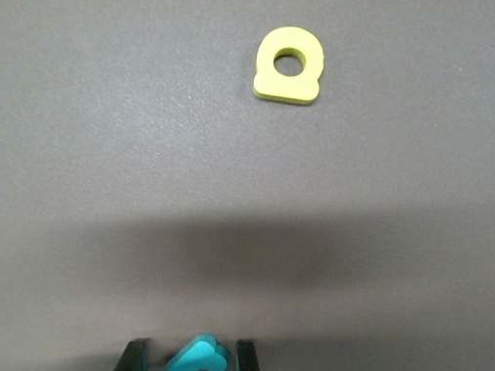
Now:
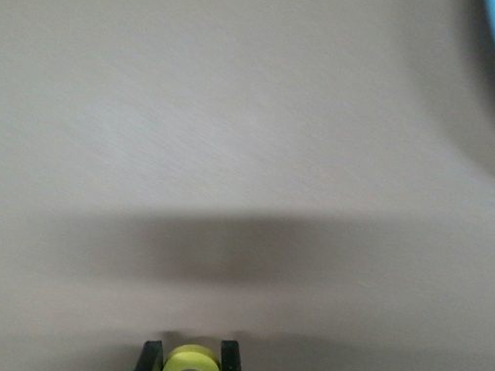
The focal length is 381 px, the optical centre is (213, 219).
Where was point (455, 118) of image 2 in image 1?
out of view
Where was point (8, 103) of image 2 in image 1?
out of view
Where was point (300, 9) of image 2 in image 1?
out of view
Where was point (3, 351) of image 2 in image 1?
out of view
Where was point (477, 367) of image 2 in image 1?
out of view
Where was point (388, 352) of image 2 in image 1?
out of view
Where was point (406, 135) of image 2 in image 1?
out of view
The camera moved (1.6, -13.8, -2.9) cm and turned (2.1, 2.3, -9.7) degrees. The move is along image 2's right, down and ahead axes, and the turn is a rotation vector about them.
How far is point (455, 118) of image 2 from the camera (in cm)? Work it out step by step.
Match in image 1: out of view, so can't triangulate
Depth by eye ≈ 16.3 cm
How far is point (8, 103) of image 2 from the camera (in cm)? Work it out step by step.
Match in image 1: out of view, so can't triangulate
Depth by eye ≈ 16.3 cm
